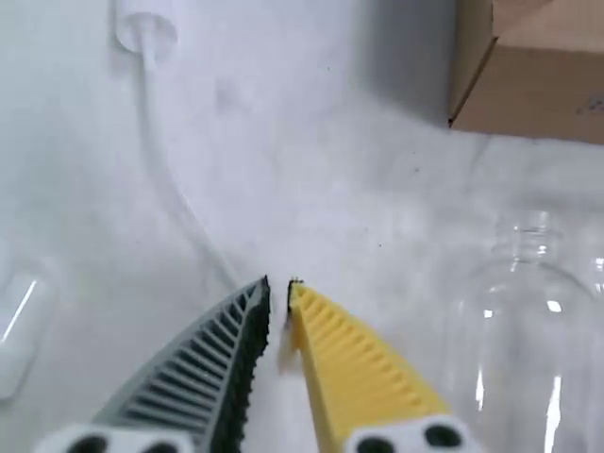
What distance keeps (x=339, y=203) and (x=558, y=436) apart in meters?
0.111

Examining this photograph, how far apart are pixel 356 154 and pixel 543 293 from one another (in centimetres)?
8.7

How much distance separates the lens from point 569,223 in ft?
0.531

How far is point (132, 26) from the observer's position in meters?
0.202

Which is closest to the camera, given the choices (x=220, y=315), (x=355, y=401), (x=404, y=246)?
(x=355, y=401)

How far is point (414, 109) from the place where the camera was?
0.180 metres

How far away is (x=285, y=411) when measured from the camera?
152mm

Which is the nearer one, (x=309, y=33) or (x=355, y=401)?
(x=355, y=401)

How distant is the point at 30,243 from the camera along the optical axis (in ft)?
0.584

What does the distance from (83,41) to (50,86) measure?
2.7 centimetres

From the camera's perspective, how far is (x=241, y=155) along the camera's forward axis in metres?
0.181

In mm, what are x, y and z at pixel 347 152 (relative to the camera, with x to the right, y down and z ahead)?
(19, -31, 177)

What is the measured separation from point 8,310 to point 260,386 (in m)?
0.105

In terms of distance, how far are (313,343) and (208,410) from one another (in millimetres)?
32

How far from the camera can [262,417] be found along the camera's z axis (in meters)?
0.152

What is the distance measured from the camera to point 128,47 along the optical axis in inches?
7.85

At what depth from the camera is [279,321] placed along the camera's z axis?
16.1 centimetres

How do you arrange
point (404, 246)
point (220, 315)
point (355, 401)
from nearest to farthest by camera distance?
1. point (355, 401)
2. point (220, 315)
3. point (404, 246)

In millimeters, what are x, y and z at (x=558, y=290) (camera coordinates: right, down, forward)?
(93, 23, 156)

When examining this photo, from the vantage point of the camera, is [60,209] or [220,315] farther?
[60,209]

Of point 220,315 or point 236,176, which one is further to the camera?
point 236,176

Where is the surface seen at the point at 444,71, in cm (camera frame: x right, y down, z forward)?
(6.1, -6.7, 18.4)

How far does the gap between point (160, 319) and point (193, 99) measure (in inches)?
3.78
